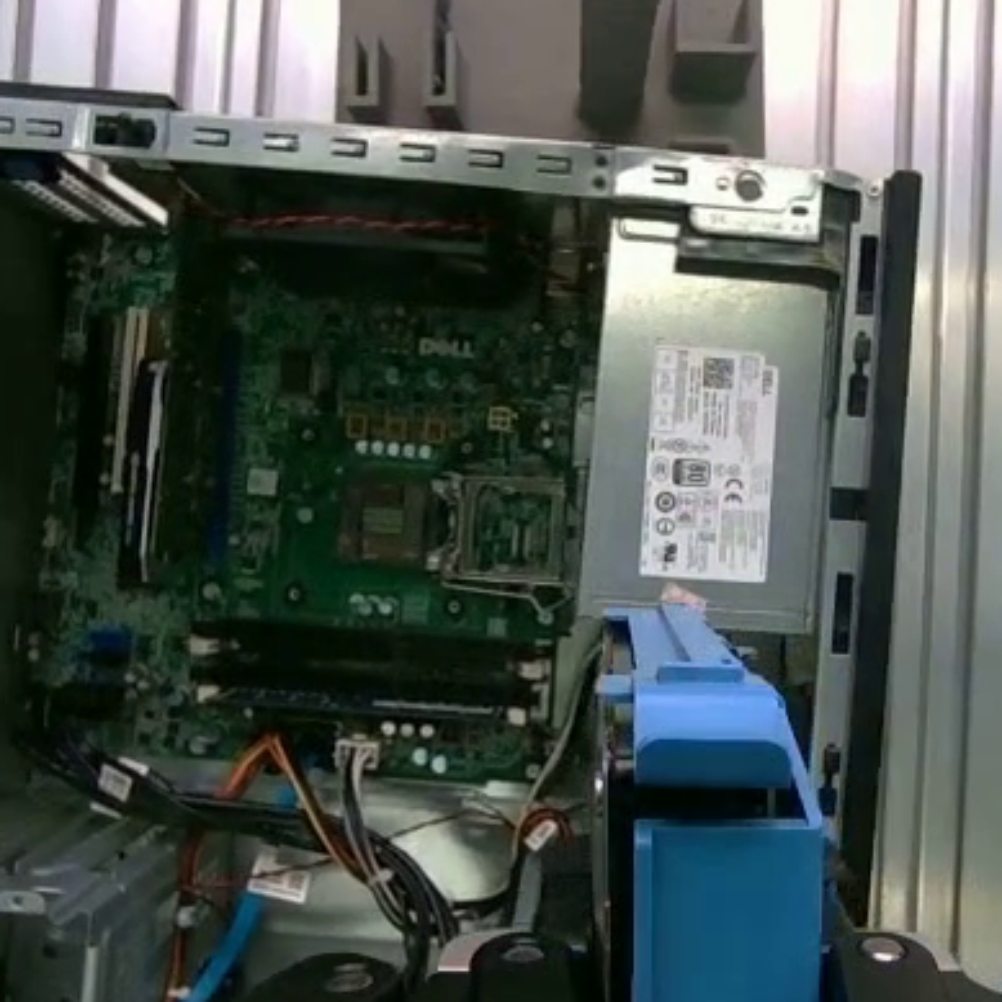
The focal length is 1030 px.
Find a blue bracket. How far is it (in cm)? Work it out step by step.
Pixel: (730, 825)
Endpoints: (636, 844), (823, 829)
Span in pixels = sqrt((823 - 636)^2 + (844 - 829)^2) = 188 px
Real span ≈ 2.1 cm
Depth = focal length * real span / span in pixels = 1030 * 2.1 / 188 = 11.5 cm
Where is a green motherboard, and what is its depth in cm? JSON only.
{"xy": [318, 493], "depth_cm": 47.9}
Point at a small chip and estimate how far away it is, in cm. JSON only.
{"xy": [258, 480], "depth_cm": 47.8}
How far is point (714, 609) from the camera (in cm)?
34.3
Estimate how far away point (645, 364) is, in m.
0.345
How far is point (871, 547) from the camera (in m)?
0.333
